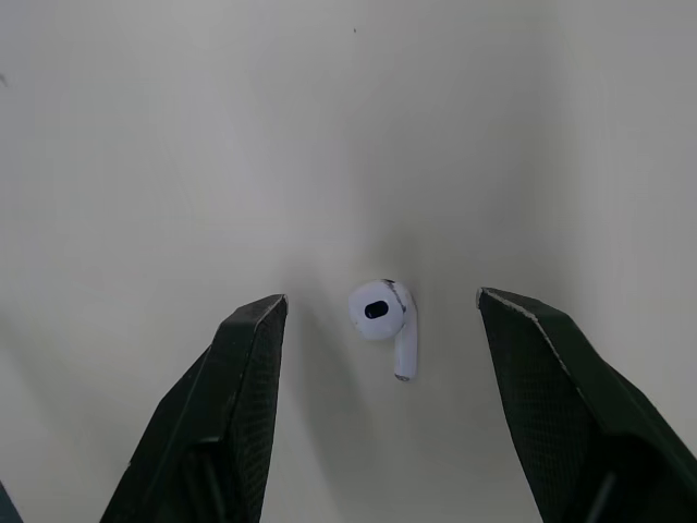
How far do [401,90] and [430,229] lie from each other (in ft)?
0.117

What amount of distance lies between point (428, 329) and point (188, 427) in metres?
0.073

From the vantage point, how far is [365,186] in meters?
0.112

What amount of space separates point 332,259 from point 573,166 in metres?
0.067

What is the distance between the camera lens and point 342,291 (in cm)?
11.8

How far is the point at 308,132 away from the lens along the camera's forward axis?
0.109 meters

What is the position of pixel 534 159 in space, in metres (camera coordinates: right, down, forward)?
(0.047, -0.027, 0.109)

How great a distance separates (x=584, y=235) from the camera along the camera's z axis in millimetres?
114

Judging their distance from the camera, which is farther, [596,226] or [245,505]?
[596,226]

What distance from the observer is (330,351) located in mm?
122

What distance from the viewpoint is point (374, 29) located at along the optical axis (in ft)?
0.333

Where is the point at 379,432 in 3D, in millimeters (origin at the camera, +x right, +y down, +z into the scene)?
(8, 50, 128)

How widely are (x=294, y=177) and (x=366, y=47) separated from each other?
36 mm

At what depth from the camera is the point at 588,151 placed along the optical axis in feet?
0.355

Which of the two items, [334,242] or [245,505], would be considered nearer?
[245,505]

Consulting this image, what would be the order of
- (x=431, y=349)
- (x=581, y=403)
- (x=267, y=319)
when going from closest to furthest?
1. (x=581, y=403)
2. (x=267, y=319)
3. (x=431, y=349)

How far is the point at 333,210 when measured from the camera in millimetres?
113

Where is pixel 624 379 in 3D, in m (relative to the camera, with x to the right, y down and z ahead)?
(0.042, 0.018, 0.066)

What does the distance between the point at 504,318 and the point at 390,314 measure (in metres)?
0.034

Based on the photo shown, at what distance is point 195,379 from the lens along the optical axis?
6.7cm

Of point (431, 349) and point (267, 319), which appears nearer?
point (267, 319)

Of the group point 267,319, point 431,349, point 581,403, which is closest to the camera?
point 581,403
